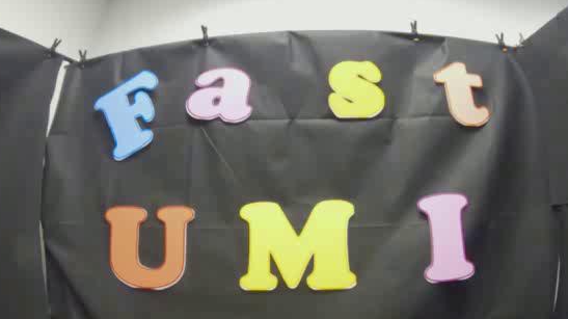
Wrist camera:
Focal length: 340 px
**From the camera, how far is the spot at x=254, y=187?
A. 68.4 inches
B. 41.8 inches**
B.

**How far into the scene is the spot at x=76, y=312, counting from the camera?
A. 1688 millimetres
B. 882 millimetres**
B.

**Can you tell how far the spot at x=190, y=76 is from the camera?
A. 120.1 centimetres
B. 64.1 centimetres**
A.

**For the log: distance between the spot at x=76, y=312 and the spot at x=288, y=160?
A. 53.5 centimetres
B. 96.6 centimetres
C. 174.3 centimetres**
B.

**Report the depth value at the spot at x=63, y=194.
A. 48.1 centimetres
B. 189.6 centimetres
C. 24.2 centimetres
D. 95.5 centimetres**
D.

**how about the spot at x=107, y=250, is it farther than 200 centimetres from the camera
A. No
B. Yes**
A.

